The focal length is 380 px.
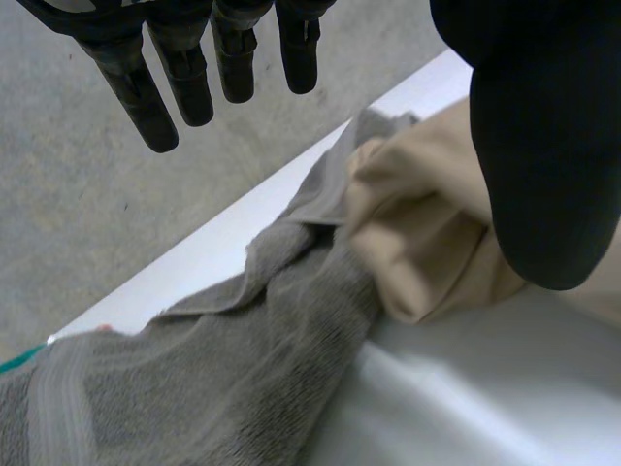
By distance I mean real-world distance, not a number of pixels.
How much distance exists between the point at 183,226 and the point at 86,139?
203 millimetres

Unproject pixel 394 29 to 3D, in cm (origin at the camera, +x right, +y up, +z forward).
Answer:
(17.7, 44.2, 80.9)

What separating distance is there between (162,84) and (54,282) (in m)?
0.355

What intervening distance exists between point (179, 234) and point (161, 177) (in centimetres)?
10.6

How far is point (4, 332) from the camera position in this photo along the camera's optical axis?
575 millimetres

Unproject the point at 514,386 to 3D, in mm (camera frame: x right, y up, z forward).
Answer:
(128, -95, 238)

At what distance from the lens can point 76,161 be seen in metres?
0.569

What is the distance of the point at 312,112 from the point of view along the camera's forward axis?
758 millimetres

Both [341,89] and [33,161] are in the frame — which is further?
[341,89]

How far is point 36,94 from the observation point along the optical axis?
1.728 feet

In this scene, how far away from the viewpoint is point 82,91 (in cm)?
55.0

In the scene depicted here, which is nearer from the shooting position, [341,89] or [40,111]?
[40,111]

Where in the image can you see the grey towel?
[224, 369]

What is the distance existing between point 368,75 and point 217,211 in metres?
0.426

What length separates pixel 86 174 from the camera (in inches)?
22.84

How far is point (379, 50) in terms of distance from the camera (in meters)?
0.803

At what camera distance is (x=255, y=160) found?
0.721 meters
